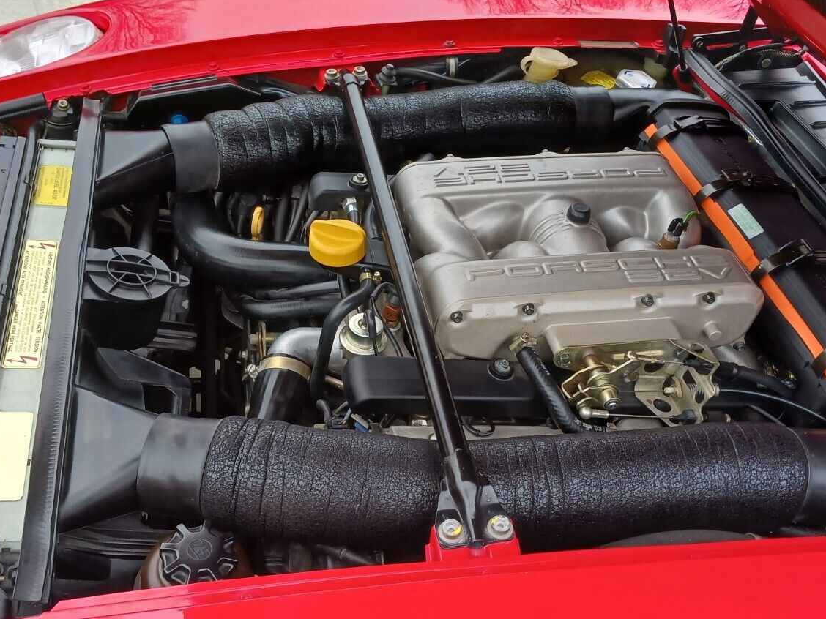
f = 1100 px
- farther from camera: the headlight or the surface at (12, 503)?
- the headlight
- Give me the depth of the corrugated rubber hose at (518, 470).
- 1.06 m
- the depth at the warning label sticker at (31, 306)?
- 1.17 m
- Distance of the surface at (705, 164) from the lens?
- 1.40 m
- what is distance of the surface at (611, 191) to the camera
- 1.38 m
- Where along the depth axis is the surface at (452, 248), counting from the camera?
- 1.28 m
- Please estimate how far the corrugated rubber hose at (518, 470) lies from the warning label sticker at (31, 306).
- 0.54 m
